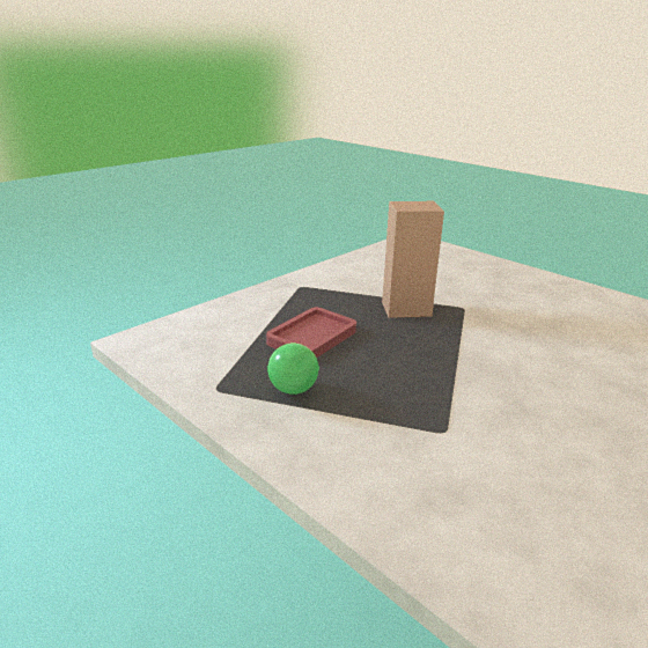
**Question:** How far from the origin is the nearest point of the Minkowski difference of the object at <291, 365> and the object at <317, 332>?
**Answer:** 0.045 m

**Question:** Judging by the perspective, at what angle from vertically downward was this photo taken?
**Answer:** 63°

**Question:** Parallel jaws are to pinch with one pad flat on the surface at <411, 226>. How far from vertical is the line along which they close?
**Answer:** 90°

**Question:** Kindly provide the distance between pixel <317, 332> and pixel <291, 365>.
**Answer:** 0.182 m

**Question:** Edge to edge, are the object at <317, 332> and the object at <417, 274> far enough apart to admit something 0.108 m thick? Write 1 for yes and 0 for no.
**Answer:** 0

